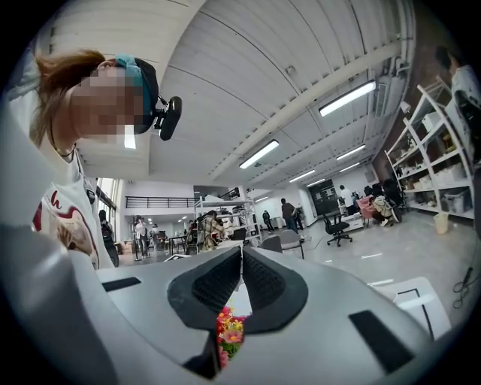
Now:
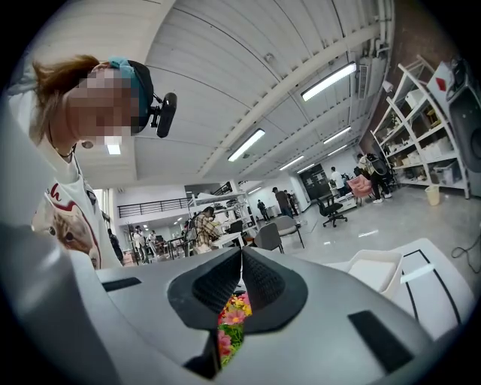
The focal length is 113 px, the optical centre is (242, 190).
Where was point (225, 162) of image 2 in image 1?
[237, 169]
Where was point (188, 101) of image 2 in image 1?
[206, 105]
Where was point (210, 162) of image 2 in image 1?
[222, 167]
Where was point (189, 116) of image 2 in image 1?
[206, 120]
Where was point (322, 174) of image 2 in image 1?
[332, 189]
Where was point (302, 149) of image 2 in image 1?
[314, 163]
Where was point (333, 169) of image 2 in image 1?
[342, 187]
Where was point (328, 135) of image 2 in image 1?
[342, 152]
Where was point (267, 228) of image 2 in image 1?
[271, 241]
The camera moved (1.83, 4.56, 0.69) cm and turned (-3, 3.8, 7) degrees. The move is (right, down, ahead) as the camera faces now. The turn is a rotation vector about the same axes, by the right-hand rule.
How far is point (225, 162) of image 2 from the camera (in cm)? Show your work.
Match in image 1: (237, 169)
Lens distortion: small
Without the rotation = (237, 169) rotated by (3, -3.8, -7) degrees = (226, 164)
Parallax in y = 164 - 162 = 2 px, too small to triangulate
Depth ≈ 381.3 cm
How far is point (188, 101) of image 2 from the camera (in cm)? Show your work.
Match in image 1: (206, 105)
Lens distortion: too large to triangulate
Depth ≈ 142.5 cm
